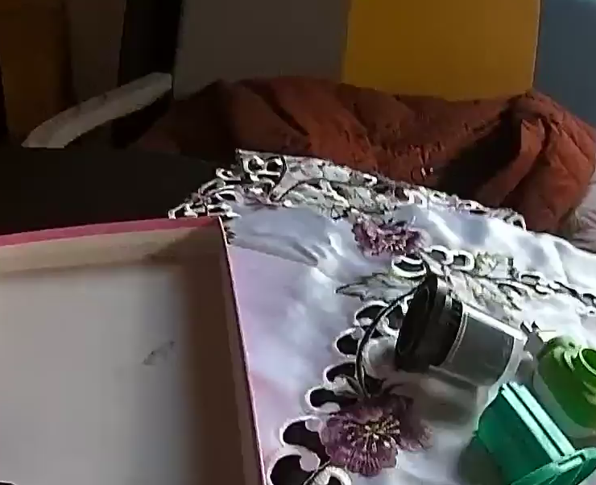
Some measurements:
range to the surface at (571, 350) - 267 mm
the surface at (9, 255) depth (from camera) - 325 mm
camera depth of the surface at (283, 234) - 400 mm
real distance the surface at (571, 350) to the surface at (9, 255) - 392 mm
